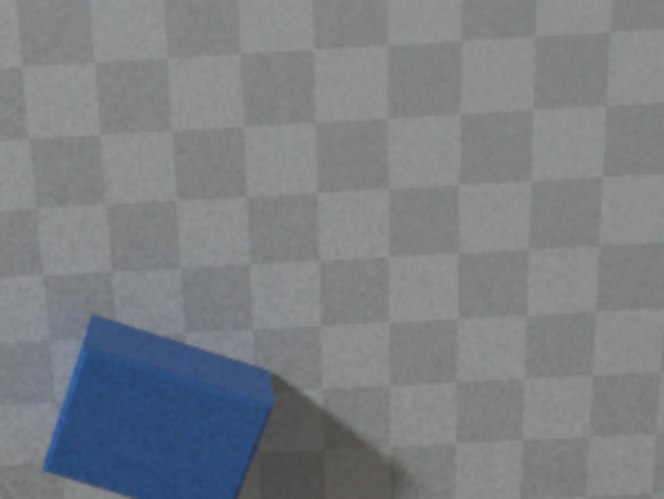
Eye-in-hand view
(1) Tell me the distance from the camera to the block at (159, 421). (in cm)
Solution: 13.5
(2) Say the depth of point (450, 341). (in cm)
Solution: 15.0
(3) For this image, determine the depth of point (36, 50). (in cm)
Solution: 13.3
(4) Looking at this photo, what's the depth of point (477, 43)? (in cm)
Solution: 14.0
(5) Estimate depth: point (101, 417). (in cm)
Solution: 13.4
(6) Looking at this photo, what's the depth of point (184, 334)? (in cm)
Solution: 14.6
(7) If I'm looking through this camera, how far away is point (345, 113)? (in cm)
Solution: 14.0
